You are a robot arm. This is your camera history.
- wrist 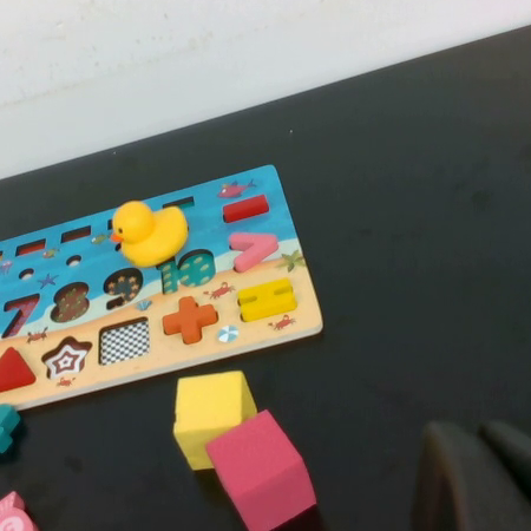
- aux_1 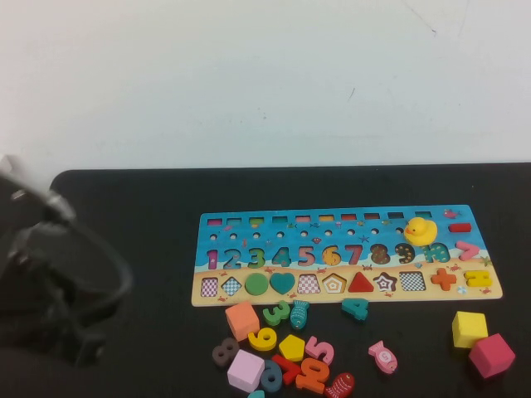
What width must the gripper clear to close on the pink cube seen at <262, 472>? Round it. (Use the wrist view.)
3 centimeters.

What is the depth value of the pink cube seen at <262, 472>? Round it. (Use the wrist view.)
29 centimeters.

